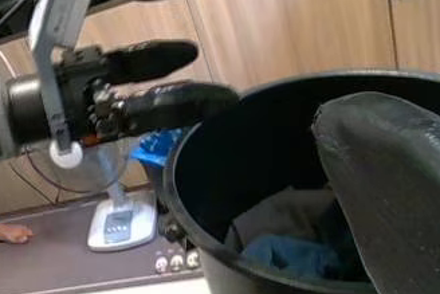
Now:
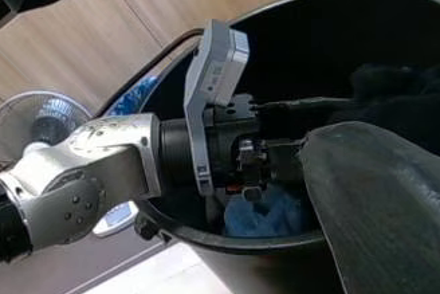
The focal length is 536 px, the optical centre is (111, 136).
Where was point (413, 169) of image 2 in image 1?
on the gripper
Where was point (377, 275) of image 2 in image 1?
on the gripper
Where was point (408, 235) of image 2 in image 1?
on the gripper
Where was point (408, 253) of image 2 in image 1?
on the gripper
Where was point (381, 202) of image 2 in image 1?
on the gripper
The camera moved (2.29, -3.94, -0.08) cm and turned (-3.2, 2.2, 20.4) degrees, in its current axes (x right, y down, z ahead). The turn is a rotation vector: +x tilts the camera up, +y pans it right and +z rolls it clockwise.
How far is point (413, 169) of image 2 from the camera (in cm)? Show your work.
Match in image 1: it moves with the camera, so can't triangulate
Estimated depth ~ 7.1 cm
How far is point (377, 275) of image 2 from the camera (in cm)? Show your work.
Match in image 1: it moves with the camera, so can't triangulate
Estimated depth ~ 7.7 cm
